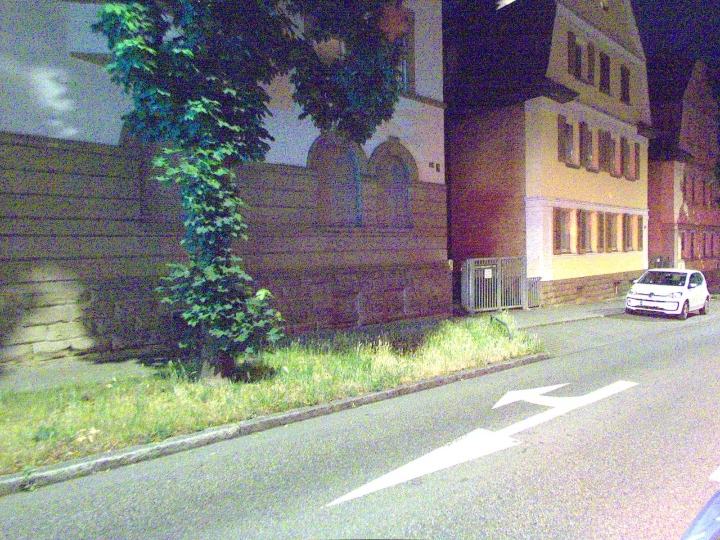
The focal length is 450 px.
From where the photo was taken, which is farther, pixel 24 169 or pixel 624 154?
pixel 624 154

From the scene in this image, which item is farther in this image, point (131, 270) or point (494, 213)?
point (494, 213)

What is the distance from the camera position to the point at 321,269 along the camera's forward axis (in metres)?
9.05

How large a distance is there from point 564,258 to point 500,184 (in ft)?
10.8

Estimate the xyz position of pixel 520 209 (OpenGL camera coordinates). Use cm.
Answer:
(550, 199, -1507)

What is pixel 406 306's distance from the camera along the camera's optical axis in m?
10.6

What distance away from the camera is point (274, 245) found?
8.42 m

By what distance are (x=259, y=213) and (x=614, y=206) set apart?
15363mm

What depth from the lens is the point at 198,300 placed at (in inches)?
193

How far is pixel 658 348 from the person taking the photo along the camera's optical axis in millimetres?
8244

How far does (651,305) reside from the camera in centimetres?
1341

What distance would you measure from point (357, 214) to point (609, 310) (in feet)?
30.1

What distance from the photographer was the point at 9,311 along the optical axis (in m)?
6.03

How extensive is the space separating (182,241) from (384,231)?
5.82 m

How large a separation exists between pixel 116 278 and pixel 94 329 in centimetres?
76

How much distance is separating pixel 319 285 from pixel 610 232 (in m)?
13.7

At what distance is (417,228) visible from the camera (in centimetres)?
1073

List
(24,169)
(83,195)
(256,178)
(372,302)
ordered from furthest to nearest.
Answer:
(372,302) > (256,178) > (83,195) > (24,169)

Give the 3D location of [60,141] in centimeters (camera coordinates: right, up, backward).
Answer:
(-414, 172, -633)

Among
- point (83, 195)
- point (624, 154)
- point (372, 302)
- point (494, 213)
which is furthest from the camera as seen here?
point (624, 154)

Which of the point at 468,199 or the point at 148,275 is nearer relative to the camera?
the point at 148,275

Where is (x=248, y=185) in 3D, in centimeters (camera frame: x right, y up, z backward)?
(-199, 147, -807)

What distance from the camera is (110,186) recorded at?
266 inches
